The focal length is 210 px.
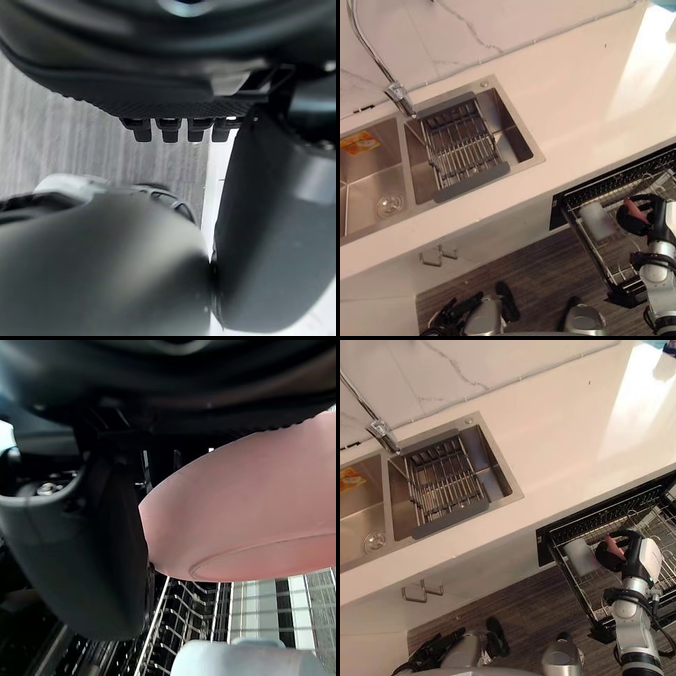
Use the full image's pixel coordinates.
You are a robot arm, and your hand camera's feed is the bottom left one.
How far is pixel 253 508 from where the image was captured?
0.07 m

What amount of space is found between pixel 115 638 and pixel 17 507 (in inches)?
2.31

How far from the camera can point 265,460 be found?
0.07 m

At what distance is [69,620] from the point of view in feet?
0.22

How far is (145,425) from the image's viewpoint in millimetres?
56

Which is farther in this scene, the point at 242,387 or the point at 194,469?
the point at 194,469

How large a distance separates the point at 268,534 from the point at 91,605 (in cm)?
6.3

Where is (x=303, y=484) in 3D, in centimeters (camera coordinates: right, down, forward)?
(4.3, -0.7, 6.6)

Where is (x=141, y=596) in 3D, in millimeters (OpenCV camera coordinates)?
(-9, 32, 77)

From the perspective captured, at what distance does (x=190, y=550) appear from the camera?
0.09 meters

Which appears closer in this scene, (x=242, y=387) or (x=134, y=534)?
(x=242, y=387)

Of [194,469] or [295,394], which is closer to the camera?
[295,394]

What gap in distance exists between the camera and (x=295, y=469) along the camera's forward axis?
0.216ft

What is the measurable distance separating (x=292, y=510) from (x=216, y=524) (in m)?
0.03

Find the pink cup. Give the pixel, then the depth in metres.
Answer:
[285,501], 0.069 metres

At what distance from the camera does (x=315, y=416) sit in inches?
2.44

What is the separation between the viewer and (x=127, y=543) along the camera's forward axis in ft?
0.21
